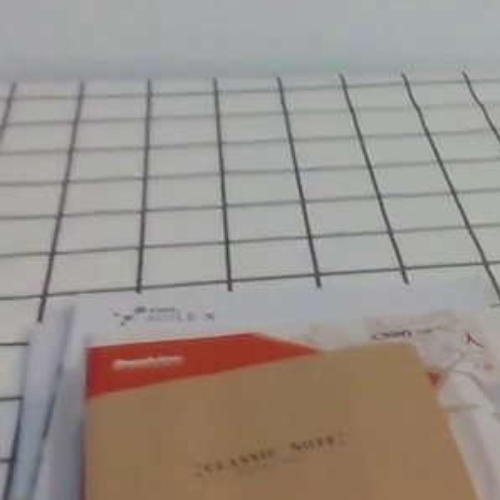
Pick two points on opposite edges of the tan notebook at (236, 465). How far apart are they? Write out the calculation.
Real size ≈ 14.4 cm
Endpoints: (86, 465), (463, 465)
Size in the image = 463 - 86 = 377 px
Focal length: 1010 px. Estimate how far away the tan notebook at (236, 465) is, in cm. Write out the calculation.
Distance = focal length * real size / size in the image = 1010 * 14.4 / 377 = 38.6 cm
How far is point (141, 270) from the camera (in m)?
0.558
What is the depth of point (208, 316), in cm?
51.7
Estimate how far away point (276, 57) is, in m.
0.777
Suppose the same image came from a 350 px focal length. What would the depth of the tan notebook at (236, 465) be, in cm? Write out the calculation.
Distance = focal length * real size / size in the image = 350 * 14.4 / 377 = 13.4 cm
